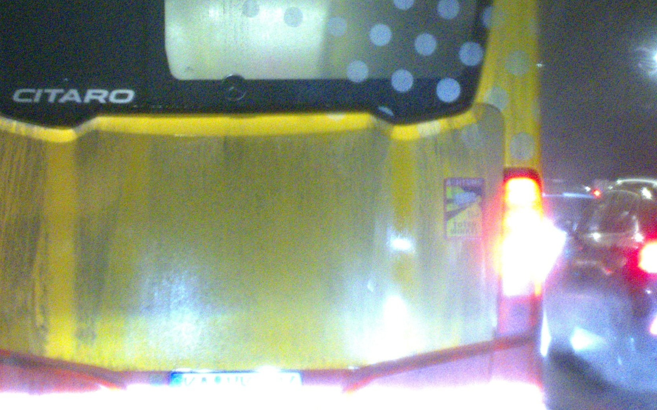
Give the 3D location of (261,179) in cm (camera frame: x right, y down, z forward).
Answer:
(-27, -10, 538)

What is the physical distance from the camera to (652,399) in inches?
387

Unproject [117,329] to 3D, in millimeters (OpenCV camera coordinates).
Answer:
(-828, 489, 5365)

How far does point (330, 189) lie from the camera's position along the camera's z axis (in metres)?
5.42

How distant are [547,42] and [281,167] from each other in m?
1.17

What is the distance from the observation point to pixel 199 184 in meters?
5.38

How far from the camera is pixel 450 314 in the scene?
17.8ft

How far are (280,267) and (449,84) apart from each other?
980 millimetres

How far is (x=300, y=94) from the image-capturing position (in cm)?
538

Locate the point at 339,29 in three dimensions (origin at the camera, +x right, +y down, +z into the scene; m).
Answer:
(0.05, -0.69, 5.41)

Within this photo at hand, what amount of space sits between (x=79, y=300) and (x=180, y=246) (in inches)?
17.7

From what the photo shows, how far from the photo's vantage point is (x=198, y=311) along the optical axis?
5377 millimetres

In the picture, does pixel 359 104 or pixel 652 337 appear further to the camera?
pixel 652 337

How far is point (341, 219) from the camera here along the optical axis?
5.39m

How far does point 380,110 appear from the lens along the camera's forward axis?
5.40 metres

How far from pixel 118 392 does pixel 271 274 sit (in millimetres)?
762

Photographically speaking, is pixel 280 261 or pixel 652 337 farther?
pixel 652 337

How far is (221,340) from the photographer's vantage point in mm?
5376

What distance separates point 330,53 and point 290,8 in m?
0.23

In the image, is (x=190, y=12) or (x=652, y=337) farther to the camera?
(x=652, y=337)

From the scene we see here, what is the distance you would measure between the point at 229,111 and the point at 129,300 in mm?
834
